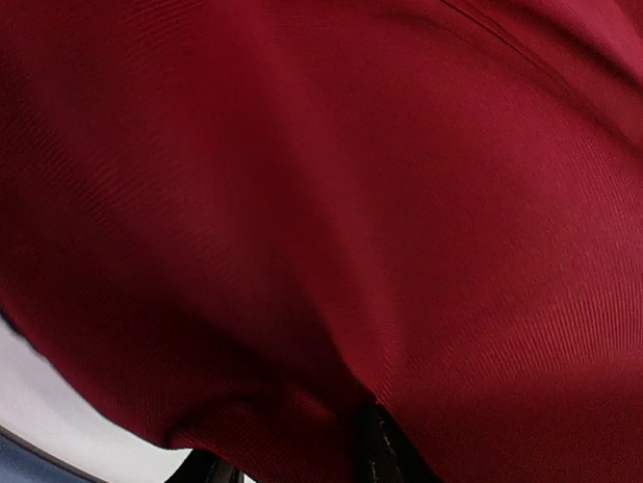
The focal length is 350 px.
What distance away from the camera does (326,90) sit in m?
0.088

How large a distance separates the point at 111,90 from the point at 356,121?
2.50 inches

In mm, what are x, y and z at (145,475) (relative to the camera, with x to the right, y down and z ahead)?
(-71, 96, 111)

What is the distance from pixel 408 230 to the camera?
9.7 cm

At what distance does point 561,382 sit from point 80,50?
17.7 cm

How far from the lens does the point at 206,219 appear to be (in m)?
0.084

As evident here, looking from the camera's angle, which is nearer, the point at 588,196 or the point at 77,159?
the point at 77,159

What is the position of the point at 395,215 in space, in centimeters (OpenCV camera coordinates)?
(2.1, -0.7, 9.6)

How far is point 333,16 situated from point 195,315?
8.8 cm

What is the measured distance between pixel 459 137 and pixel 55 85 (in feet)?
0.356

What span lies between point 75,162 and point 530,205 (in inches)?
5.03

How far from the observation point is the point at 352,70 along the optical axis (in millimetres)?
87

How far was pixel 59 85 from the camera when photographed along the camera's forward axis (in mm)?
65

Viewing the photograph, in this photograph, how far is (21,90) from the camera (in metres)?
0.061

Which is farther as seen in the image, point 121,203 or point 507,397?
point 507,397

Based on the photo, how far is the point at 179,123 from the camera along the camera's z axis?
0.078 meters

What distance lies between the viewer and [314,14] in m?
0.080

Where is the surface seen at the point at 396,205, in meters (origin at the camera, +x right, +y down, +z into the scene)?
(0.021, -0.010, 0.096)

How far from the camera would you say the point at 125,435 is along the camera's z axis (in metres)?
0.103

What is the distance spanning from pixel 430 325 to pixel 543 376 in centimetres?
4.8

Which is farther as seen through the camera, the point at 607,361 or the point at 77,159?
the point at 607,361
